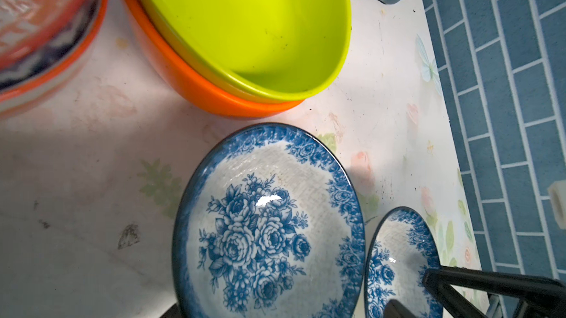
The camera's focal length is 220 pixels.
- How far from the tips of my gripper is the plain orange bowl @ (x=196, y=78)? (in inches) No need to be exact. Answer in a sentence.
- Measured at the fingertips, my distance to the plain orange bowl @ (x=196, y=78) is 4 inches.
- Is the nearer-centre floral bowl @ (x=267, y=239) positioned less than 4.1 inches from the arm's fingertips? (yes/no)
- Yes.
